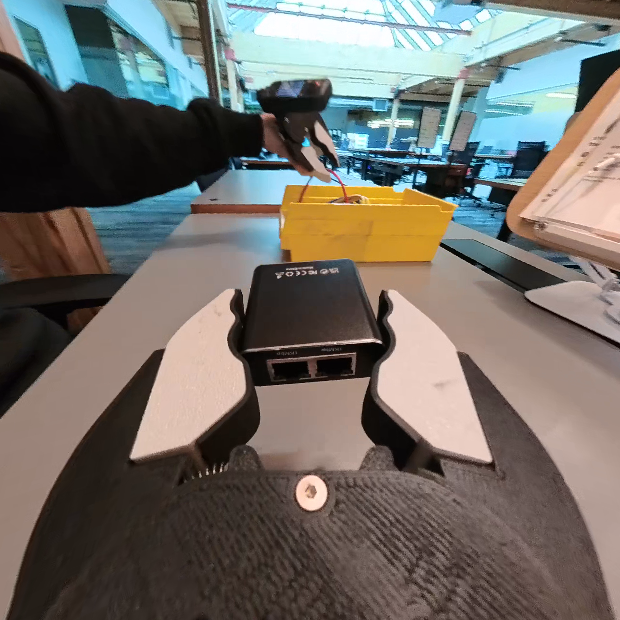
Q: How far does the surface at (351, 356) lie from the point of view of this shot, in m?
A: That's 0.095 meters.
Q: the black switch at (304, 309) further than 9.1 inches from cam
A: No.
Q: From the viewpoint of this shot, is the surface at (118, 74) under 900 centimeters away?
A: Yes.
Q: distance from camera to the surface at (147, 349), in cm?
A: Roughly 26.5 centimeters.
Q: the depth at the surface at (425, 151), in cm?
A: Looks like 424.7 centimeters.
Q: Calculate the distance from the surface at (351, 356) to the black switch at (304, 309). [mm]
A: ~27 millimeters
